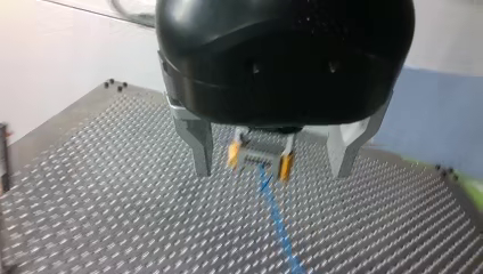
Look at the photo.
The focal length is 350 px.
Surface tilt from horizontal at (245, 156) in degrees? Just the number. 81
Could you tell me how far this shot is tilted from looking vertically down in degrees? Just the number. 63
